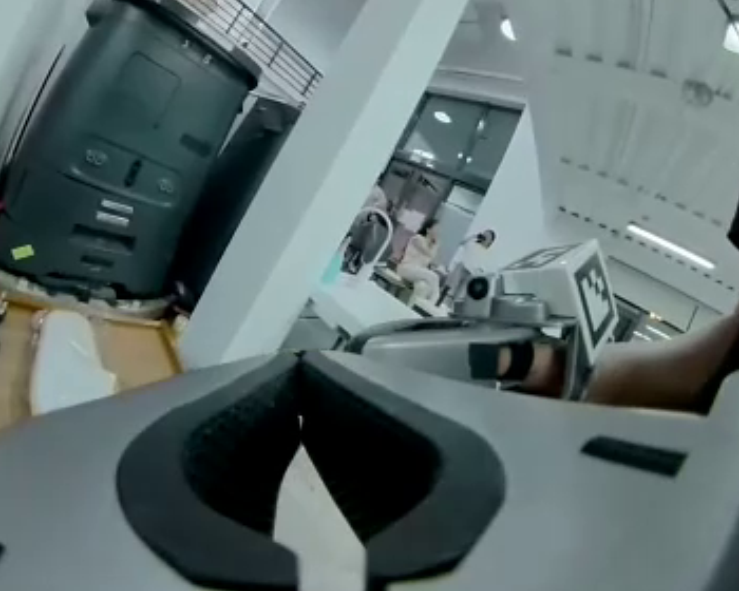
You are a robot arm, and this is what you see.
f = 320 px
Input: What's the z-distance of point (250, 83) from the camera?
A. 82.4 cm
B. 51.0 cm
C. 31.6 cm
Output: A
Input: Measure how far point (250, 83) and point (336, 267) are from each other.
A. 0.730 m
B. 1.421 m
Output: A
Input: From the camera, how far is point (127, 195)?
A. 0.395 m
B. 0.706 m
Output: B
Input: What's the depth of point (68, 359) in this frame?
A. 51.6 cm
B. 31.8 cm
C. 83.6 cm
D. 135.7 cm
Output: B
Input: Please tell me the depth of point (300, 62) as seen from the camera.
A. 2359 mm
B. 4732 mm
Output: B
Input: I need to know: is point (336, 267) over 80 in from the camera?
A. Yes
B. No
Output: B
